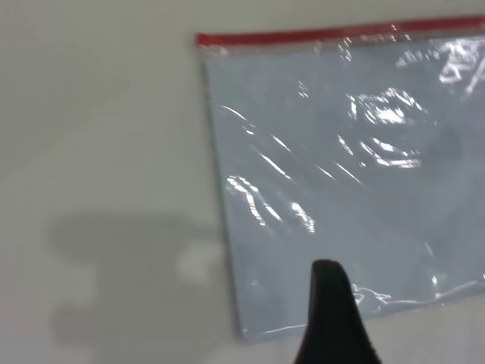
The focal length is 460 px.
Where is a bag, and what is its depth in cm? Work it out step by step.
Position in the image: (342, 189)
Endpoints: (340, 27), (358, 305)
Size in the image = √((358 − 340)² + (305 − 27)²) = 279 px
True size ≈ 23.0 cm
Depth = focal length × true size ÷ size in the image = 460 × 23.0 ÷ 279 = 37.9 cm
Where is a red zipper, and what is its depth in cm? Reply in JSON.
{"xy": [325, 34], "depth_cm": 39.2}
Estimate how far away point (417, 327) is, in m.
0.37
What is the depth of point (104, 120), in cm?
34.4
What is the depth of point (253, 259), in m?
0.35
